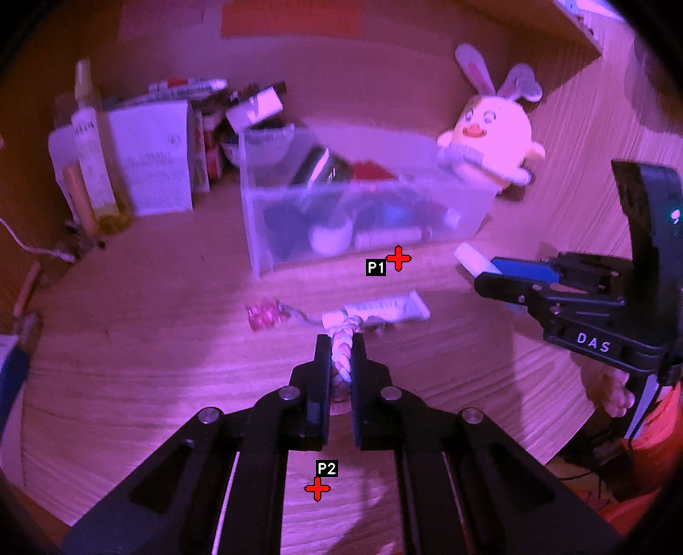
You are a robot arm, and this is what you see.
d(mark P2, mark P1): 0.202 m
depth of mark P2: 0.108 m
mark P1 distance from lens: 0.246 m
